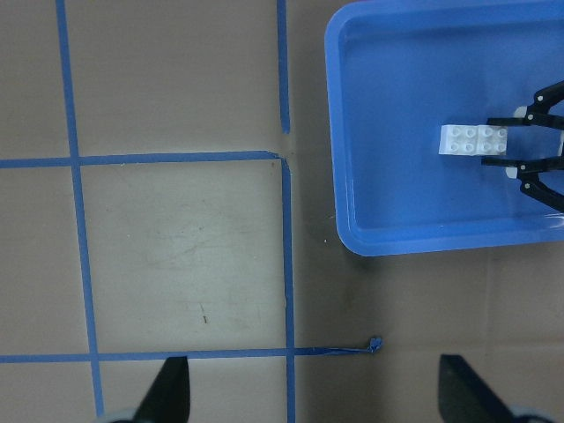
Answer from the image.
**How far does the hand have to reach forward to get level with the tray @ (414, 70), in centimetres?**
31.6 centimetres in the pointing direction.

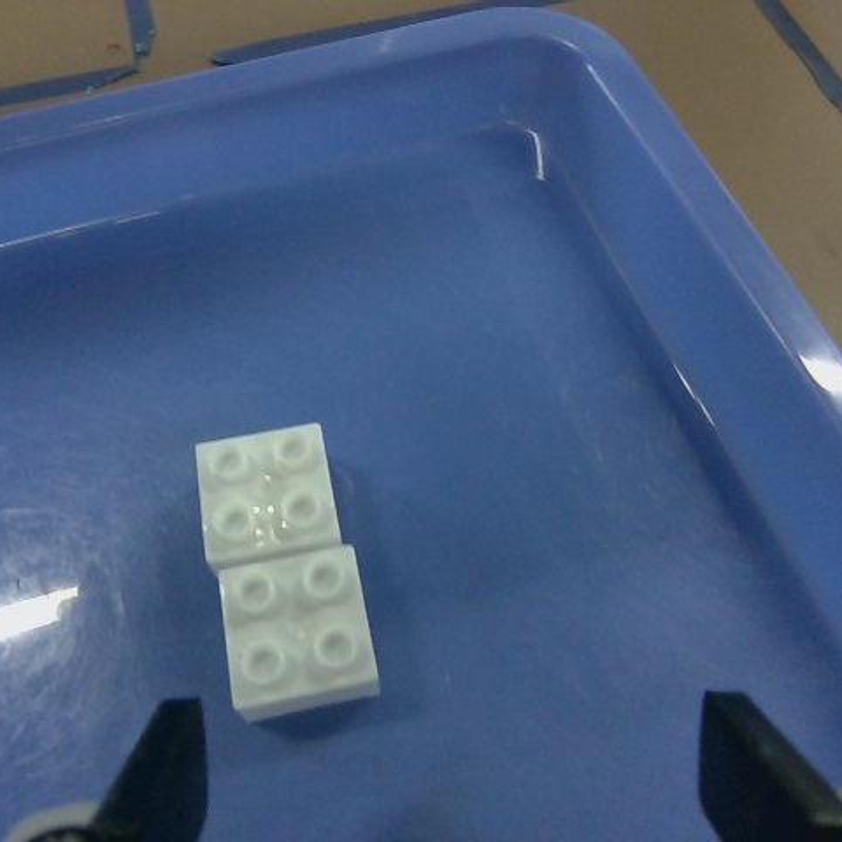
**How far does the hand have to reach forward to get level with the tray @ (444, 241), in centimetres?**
11.2 centimetres in the pointing direction.

